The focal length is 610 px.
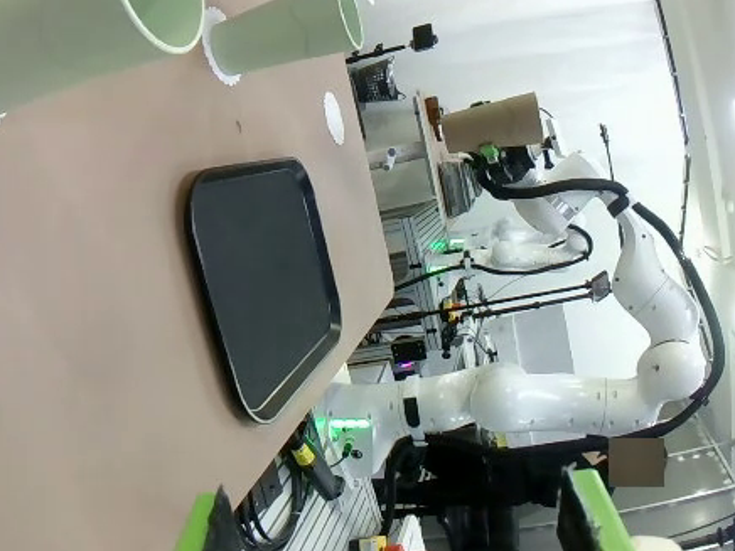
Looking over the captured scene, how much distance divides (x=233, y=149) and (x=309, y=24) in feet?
0.59

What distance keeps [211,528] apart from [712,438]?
16.347 ft

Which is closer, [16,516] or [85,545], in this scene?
[16,516]

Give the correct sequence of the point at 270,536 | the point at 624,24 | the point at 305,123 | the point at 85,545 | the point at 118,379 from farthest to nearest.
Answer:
the point at 624,24
the point at 305,123
the point at 270,536
the point at 118,379
the point at 85,545

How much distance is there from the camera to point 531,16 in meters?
3.21

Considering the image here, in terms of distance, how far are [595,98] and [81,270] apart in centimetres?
359.9

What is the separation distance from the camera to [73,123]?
408 millimetres

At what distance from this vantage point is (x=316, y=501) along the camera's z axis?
1045 millimetres

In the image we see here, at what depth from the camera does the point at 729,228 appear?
3.69m

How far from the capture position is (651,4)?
3143mm

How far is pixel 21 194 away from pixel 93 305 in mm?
97

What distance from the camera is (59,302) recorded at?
36.9 cm

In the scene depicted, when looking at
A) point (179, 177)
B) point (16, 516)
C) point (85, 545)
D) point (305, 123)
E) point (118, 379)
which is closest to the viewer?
point (16, 516)

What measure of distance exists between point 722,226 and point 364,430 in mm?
3772

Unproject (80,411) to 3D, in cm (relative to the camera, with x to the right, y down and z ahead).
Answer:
(-19.0, 8.9, 36.6)

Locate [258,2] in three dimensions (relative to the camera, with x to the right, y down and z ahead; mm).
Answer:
(-177, -434, 900)

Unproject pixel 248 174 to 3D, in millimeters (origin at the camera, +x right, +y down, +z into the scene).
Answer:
(-144, -122, 721)

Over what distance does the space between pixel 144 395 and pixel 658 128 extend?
3.81 metres

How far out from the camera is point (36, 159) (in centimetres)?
36.5

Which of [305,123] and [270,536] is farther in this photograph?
[305,123]

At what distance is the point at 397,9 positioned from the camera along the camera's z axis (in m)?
3.20

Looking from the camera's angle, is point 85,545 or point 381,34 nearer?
point 85,545

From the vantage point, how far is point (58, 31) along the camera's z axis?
23.7 cm
